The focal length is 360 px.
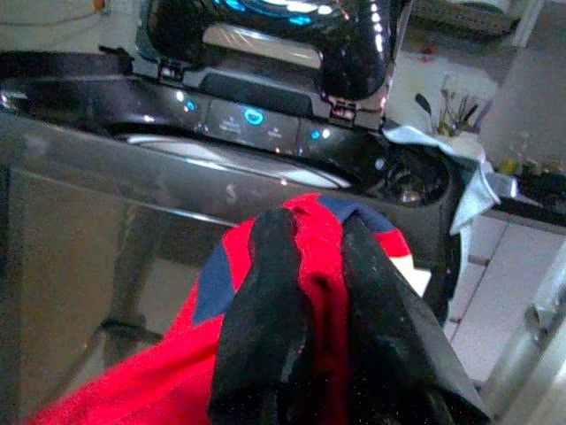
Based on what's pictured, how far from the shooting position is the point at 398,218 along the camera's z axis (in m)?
0.322

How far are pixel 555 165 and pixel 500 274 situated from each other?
0.521 metres

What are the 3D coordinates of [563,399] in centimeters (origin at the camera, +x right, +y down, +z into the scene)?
(21.6, 14.6, 27.4)

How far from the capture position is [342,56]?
62.5 centimetres

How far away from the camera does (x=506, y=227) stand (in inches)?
38.66

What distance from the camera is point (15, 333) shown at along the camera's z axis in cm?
40.4

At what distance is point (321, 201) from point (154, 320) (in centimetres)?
33.2

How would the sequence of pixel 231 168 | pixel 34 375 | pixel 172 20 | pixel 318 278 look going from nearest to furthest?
pixel 318 278 < pixel 231 168 < pixel 34 375 < pixel 172 20

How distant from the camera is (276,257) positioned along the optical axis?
67 millimetres

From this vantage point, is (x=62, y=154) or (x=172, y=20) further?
(x=172, y=20)

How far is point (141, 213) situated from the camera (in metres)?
0.338

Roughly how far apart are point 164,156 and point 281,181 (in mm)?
107

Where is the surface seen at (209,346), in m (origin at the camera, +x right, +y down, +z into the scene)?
(-0.015, 0.029, 0.075)

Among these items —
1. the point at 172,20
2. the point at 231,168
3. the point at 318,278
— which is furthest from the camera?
the point at 172,20

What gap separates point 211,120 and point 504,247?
860 millimetres

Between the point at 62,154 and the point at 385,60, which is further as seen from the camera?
the point at 385,60

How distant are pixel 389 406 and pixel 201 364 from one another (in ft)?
0.127

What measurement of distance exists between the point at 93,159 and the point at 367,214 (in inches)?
12.17

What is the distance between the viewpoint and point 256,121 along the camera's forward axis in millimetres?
698

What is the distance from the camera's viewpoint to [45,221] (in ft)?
1.163

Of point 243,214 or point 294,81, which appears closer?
point 243,214

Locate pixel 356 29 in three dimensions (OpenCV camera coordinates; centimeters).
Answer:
(12.8, -30.2, 60.2)

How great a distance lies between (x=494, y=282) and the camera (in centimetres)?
102.4
